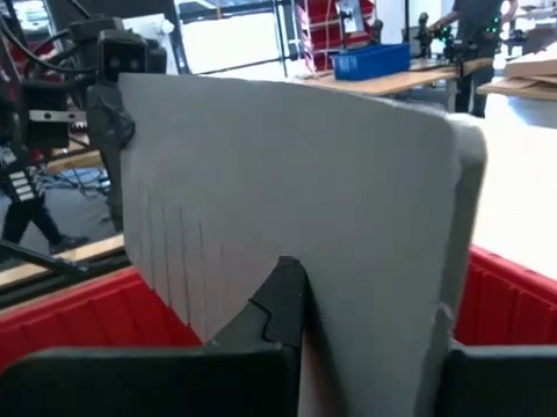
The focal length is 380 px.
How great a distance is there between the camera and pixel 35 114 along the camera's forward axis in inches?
13.88

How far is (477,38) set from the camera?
3234 millimetres

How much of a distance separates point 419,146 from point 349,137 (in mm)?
18

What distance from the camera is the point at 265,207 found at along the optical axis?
113 millimetres

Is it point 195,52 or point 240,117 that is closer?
point 240,117

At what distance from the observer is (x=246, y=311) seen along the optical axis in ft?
0.231

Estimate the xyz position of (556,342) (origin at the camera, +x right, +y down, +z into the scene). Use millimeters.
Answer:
(203, 98, 273)

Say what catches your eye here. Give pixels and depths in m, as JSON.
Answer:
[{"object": "panel", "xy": [293, 174], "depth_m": 0.098}]

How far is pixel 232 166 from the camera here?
13.4 cm

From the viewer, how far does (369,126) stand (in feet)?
0.231

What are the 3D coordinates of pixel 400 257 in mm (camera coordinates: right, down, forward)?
(21, 8, 64)

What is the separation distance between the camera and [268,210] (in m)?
0.112

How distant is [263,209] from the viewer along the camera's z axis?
0.114 metres

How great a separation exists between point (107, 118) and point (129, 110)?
38mm

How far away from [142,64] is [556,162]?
945 millimetres

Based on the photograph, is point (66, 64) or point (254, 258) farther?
point (66, 64)

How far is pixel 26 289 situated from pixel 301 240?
0.893 metres

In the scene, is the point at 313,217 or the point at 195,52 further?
the point at 195,52
